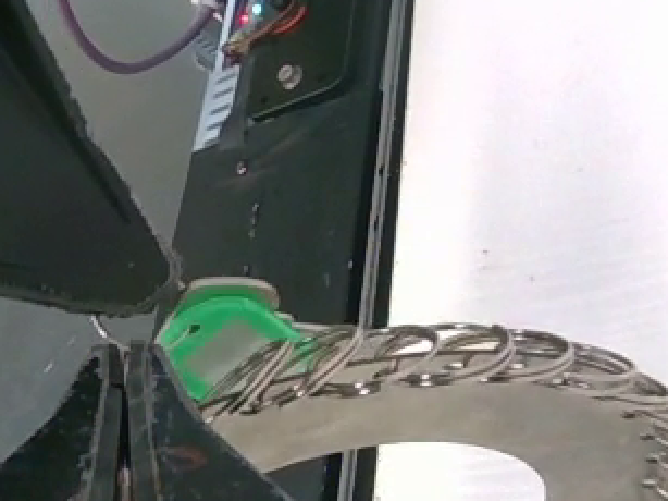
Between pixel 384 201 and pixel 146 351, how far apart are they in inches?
12.48

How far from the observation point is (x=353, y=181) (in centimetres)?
46.4

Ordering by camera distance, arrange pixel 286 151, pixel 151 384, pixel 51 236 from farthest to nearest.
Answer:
1. pixel 286 151
2. pixel 51 236
3. pixel 151 384

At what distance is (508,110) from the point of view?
0.421m

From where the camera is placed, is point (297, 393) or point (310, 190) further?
point (310, 190)

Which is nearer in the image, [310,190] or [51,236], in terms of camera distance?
[51,236]

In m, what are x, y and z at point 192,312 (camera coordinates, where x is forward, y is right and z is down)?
(0.170, -0.026, 0.011)

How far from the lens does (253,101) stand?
534 millimetres

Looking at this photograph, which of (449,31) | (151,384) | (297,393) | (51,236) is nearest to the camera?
(151,384)

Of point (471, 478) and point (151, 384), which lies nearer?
point (151, 384)

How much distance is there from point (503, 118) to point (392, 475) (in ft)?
0.518

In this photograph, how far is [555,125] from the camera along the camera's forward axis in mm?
403

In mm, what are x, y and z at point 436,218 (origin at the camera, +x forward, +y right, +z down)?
(419, 41, -13)

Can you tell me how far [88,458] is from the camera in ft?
0.305

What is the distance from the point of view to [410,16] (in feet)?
1.613

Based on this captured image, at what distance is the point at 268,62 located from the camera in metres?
0.541

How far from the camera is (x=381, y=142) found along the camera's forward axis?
1.528 feet

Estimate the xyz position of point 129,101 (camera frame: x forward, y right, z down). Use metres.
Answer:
(0.638, -0.142, -0.103)

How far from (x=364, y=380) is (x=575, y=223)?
21.7 cm

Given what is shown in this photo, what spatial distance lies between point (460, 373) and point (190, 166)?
0.387 meters

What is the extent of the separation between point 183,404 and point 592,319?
263 millimetres

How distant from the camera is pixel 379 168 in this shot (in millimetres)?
459

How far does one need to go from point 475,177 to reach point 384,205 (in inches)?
1.93
